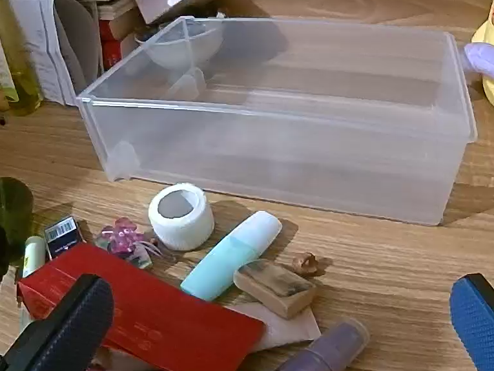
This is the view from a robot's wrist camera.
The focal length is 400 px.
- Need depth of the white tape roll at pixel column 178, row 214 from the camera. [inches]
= 10.0
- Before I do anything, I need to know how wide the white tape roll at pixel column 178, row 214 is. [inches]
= 1.5
